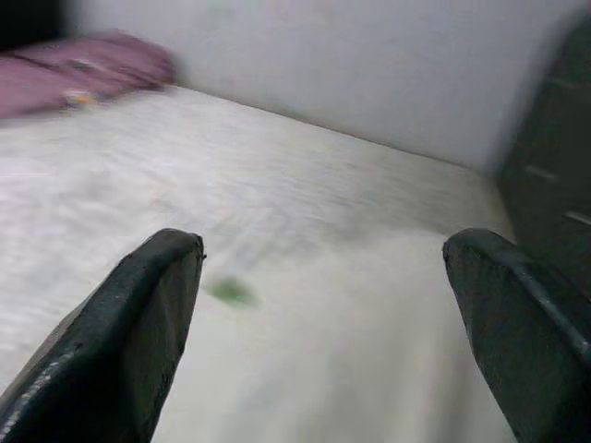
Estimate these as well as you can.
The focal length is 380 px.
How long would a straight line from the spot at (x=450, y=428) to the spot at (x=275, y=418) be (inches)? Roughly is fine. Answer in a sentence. Between the spot at (x=450, y=428) and the spot at (x=275, y=418), the distance is 5 inches.
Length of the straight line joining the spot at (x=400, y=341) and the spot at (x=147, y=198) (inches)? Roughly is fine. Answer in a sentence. The distance separating the spot at (x=400, y=341) and the spot at (x=147, y=198) is roughly 24 inches.
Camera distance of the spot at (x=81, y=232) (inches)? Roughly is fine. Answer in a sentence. From where the picture was taken, the spot at (x=81, y=232) is about 25 inches away.
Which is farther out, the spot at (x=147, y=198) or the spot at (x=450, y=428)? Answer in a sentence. Comparing the spot at (x=147, y=198) with the spot at (x=450, y=428), the object at greater depth is the spot at (x=147, y=198).
